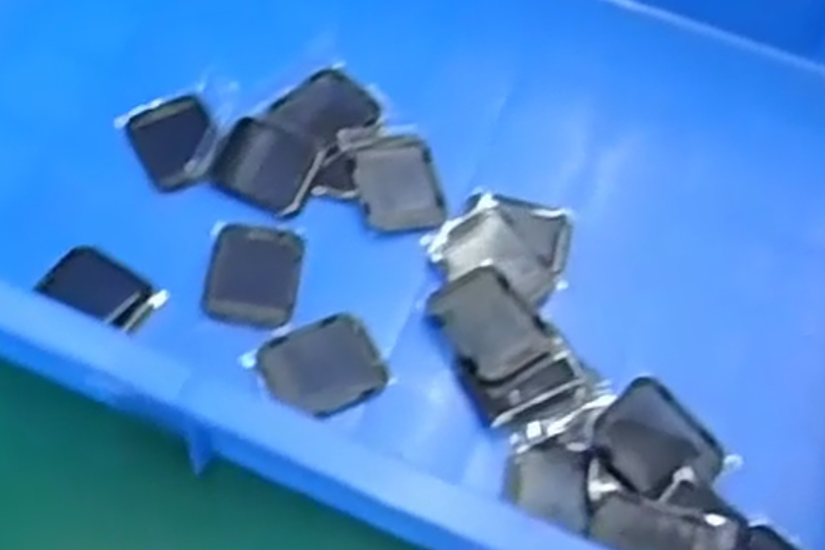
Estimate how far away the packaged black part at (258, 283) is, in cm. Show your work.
Edge pixels: (262, 226), (243, 326)
Real size ≈ 3.7 cm
Size in the image = √((262 - 243)² + (326 - 226)²) = 102 px
Focal length ≈ 1180 px
Distance = focal length · real size / size in the image = 1180 · 3.7 / 102 = 42.8 cm
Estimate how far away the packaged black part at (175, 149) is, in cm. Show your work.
Edge pixels: (156, 102), (196, 183)
Real size ≈ 3.6 cm
Size in the image = √((196 - 156)² + (183 - 102)²) = 90 px
Distance = focal length · real size / size in the image = 1180 · 3.6 / 90 = 47.2 cm
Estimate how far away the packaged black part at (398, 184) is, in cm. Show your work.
Edge pixels: (396, 134), (396, 234)
Real size ≈ 3.8 cm
Size in the image = 234 - 134 = 100 px
Distance = focal length · real size / size in the image = 1180 · 3.8 / 100 = 44.8 cm
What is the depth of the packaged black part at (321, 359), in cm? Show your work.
Edge pixels: (268, 392), (374, 344)
Real size ≈ 4.0 cm
Size in the image = √((374 - 268)² + (392 - 344)²) = 116 px
Distance = focal length · real size / size in the image = 1180 · 4.0 / 116 = 40.7 cm
